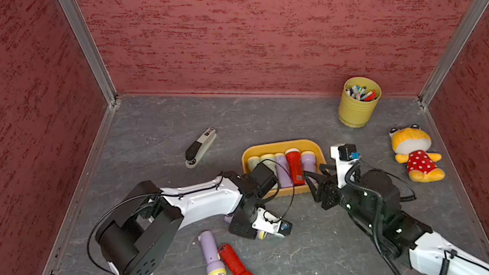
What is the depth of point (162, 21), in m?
1.019
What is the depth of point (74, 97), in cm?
102.5
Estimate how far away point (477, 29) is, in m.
0.999
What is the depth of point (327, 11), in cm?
98.6
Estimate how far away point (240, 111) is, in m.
1.193
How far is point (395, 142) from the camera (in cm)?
105.5
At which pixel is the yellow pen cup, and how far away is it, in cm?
(358, 102), 103.2 cm
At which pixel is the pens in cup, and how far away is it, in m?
(361, 94), 1.102 m
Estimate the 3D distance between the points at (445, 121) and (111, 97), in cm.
122.8
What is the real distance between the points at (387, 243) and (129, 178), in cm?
74.9
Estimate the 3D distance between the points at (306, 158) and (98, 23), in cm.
77.8
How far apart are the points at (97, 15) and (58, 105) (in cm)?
30.0
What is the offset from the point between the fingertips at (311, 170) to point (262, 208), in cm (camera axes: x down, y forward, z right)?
9.8, 2.7, -12.1
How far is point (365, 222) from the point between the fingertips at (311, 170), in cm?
18.9
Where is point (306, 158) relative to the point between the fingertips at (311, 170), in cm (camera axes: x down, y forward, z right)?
-1.2, 20.9, 2.1
